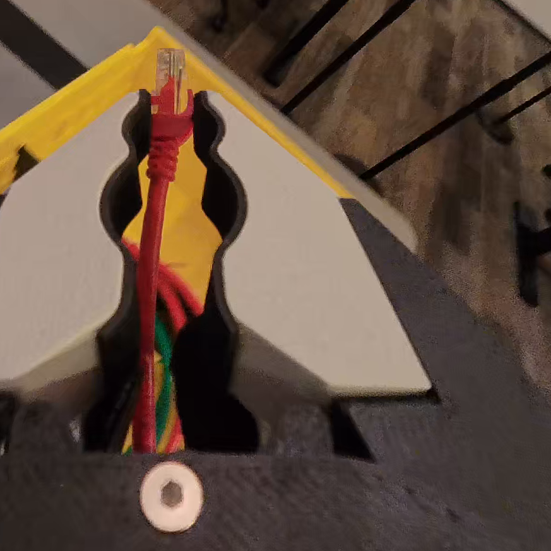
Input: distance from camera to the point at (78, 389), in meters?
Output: 0.071
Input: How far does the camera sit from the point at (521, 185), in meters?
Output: 2.706
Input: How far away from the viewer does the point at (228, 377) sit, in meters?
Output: 0.080
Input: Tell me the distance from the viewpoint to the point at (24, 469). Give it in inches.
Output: 2.1
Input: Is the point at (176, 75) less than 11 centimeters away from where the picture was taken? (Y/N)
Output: N.
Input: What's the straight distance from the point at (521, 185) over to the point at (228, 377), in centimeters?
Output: 290.8
